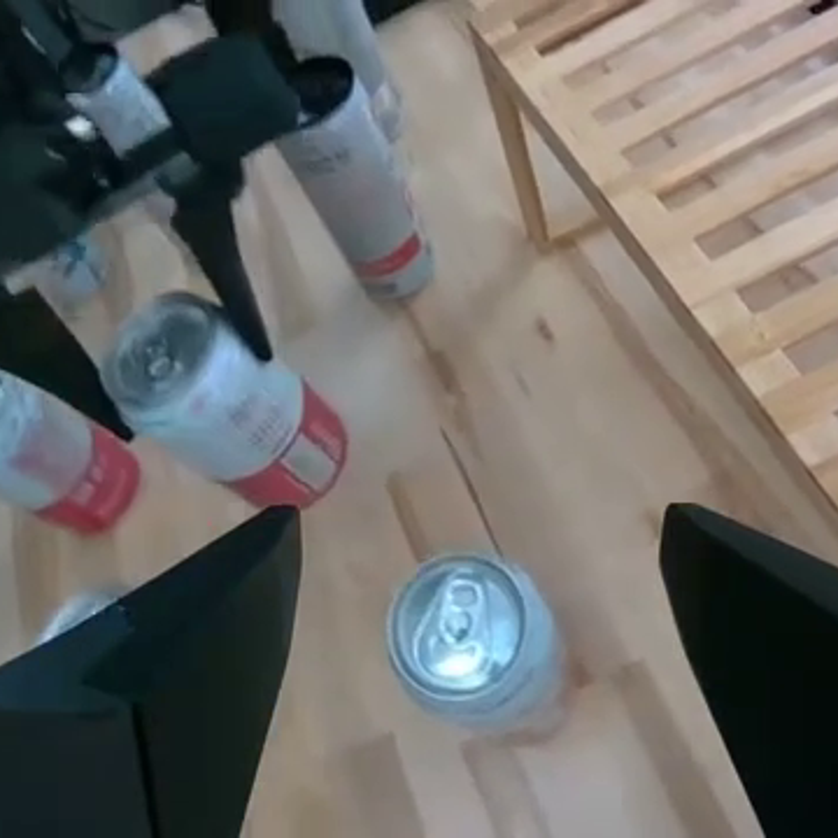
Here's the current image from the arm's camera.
distance, fingertips to the tall can @ 473,636: 180 millimetres.
